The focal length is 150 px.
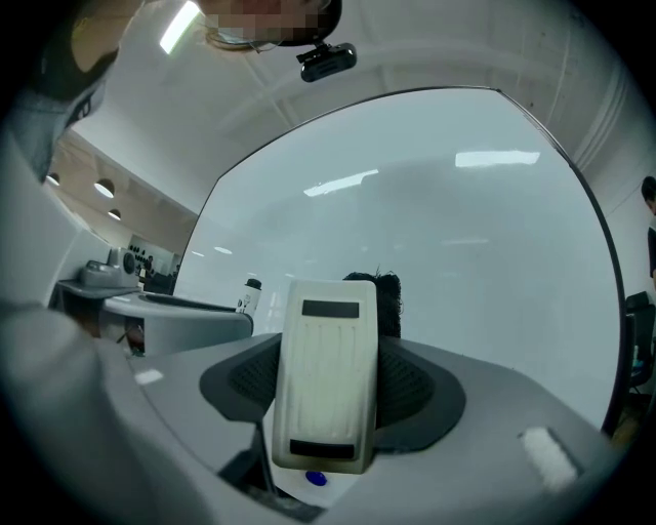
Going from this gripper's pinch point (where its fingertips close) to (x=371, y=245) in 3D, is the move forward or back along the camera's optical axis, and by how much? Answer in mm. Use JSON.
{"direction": "forward", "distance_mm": 75}

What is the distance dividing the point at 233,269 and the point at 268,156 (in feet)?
1.298

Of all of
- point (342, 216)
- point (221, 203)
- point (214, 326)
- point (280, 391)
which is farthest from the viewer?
point (221, 203)

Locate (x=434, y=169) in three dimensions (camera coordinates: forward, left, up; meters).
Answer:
(0.173, -0.145, 0.126)

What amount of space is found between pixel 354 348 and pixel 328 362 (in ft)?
0.050

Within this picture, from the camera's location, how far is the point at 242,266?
291mm

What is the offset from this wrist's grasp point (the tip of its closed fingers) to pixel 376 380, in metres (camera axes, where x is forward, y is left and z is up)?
(-0.039, -0.032, -0.010)

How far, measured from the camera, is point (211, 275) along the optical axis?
1.155ft

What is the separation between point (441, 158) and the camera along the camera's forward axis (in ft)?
0.565

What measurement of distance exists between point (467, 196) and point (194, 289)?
26.11 inches

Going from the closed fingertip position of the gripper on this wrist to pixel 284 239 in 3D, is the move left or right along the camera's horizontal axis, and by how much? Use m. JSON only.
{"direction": "left", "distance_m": 0.070}

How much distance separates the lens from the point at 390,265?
0.164 m

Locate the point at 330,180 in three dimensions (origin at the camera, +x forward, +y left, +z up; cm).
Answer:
(25.4, -0.2, 13.9)

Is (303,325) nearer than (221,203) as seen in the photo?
Yes

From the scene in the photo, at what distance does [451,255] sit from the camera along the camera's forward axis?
13.6 cm

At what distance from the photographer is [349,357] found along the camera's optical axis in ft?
0.237

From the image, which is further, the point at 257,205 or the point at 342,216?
the point at 257,205

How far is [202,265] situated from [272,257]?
1.109ft

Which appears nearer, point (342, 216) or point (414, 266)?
point (414, 266)

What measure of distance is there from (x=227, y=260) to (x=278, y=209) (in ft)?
0.586

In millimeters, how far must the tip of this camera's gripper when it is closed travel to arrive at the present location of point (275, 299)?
139

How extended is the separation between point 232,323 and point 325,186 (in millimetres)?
244

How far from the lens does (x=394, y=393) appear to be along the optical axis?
59 millimetres

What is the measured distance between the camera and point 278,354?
3.04 inches

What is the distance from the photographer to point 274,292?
228 millimetres

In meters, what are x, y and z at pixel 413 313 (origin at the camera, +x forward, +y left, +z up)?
(0.137, -0.083, -0.052)

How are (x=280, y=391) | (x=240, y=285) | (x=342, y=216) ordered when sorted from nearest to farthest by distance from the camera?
(x=280, y=391)
(x=342, y=216)
(x=240, y=285)
